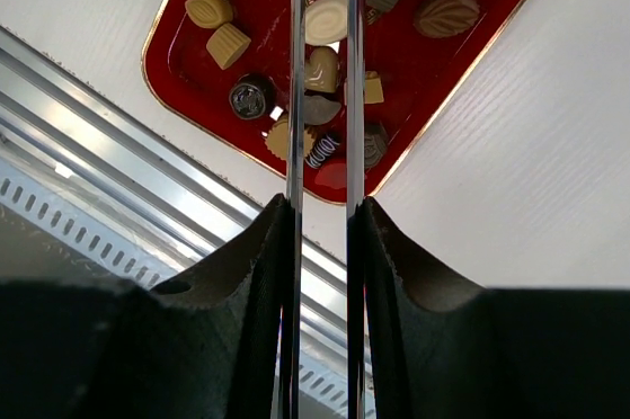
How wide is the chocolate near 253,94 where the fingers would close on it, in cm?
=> Approximately 2.8 cm.
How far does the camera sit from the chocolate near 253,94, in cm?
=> It's 26.8 cm away.
